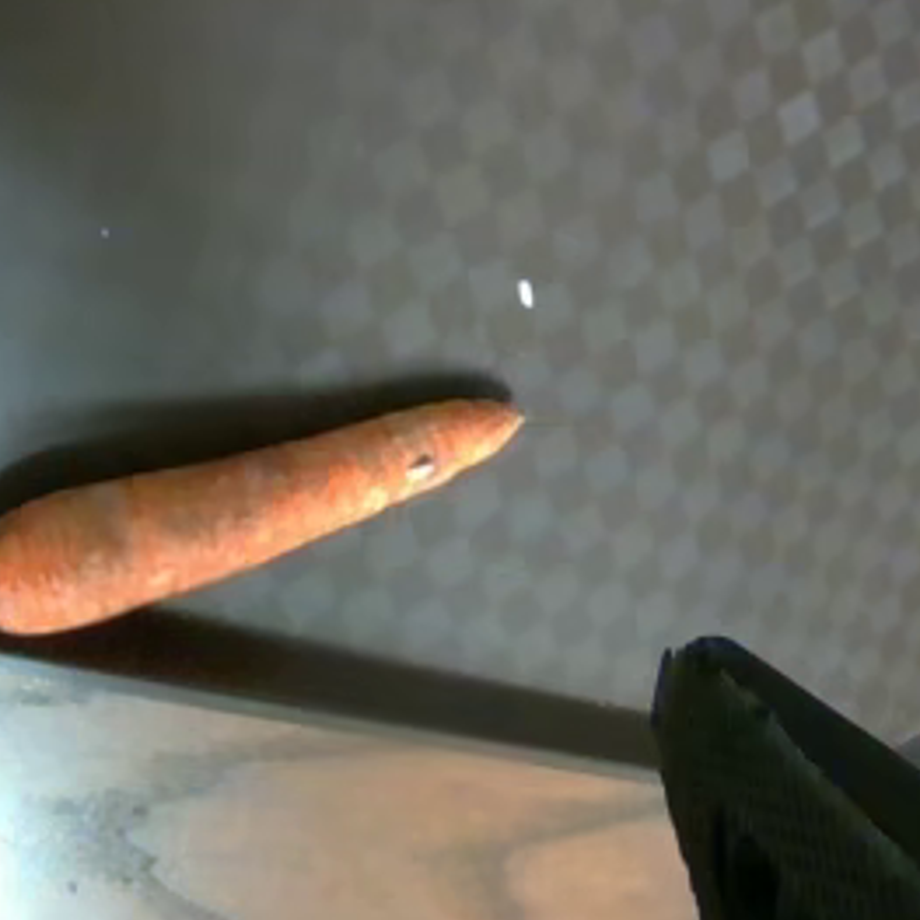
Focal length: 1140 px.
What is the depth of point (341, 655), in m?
0.29
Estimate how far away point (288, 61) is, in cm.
25.2
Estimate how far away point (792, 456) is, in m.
0.33
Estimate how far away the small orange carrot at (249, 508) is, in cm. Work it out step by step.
Physical size ~ 2.4 cm
Edge pixels: (233, 459), (268, 562)
Size in pixels = sqrt((268 - 233)**2 + (562 - 459)**2) = 109 px
Distance = focal length * physical size / size in pixels = 1140 * 2.4 / 109 = 25.1 cm
